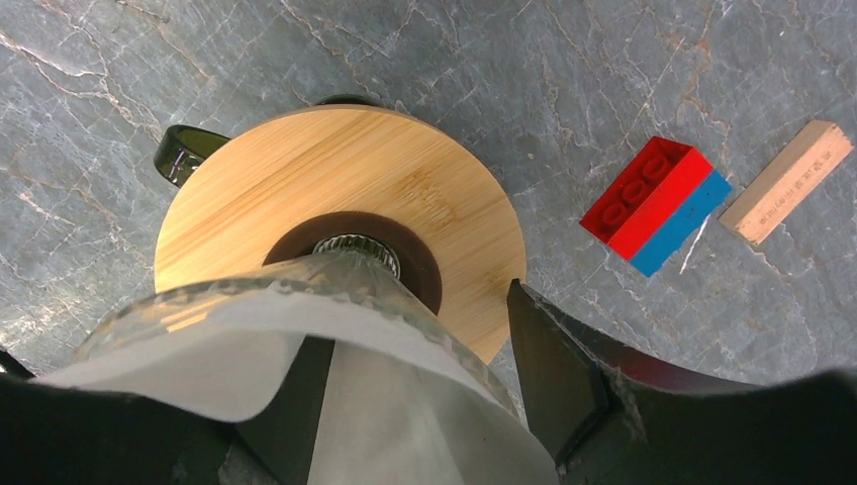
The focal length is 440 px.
**How far off is the small wooden block at (x=820, y=147) from the hand's fingertips in cm? Roughly is fine.**
26 cm.

